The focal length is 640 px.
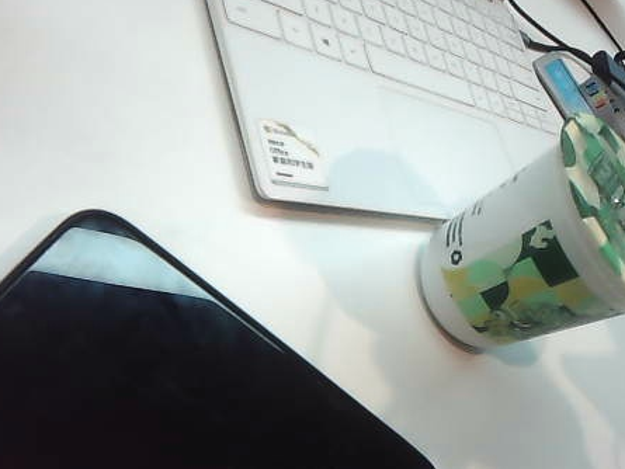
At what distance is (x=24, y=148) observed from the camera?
0.660 ft

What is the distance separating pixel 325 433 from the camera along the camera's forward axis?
211 millimetres

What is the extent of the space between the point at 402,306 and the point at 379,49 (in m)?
0.147

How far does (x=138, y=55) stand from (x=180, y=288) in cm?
9.5

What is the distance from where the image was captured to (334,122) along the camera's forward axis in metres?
0.293

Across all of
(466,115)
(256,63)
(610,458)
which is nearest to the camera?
(256,63)

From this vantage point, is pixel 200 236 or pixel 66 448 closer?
pixel 66 448

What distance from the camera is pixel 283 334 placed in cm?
23.2

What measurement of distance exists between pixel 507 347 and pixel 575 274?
0.331 feet

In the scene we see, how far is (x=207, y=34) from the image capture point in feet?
0.895

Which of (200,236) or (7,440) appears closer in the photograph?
(7,440)

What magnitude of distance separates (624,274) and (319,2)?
201 mm

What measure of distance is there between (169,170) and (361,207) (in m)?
0.088

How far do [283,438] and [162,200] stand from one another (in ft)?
0.294

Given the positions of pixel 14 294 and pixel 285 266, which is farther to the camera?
pixel 285 266

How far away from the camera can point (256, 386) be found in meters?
0.203

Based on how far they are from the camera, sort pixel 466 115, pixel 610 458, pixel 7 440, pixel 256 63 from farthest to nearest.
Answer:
pixel 466 115 → pixel 610 458 → pixel 256 63 → pixel 7 440

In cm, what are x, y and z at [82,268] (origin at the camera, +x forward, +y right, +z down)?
(18.6, -6.4, 1.0)

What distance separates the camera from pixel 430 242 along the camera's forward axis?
29.6 centimetres

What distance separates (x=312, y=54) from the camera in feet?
1.000

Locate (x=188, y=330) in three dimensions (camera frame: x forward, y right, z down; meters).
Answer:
(0.198, -0.037, 0.029)

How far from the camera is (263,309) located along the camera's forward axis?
0.231m

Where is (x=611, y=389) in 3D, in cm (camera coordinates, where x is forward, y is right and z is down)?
(37.2, 18.2, 9.5)
